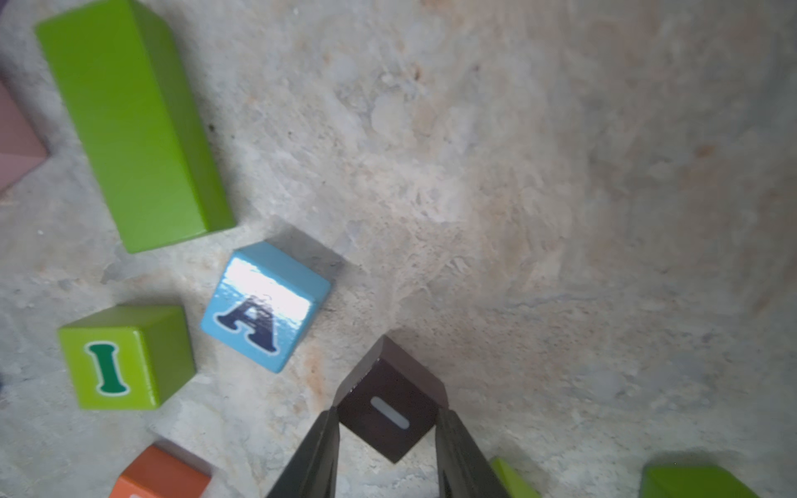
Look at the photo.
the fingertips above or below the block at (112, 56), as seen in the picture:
below
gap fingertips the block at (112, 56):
13.3 cm
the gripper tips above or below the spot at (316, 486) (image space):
above
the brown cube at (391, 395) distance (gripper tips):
1.2 cm
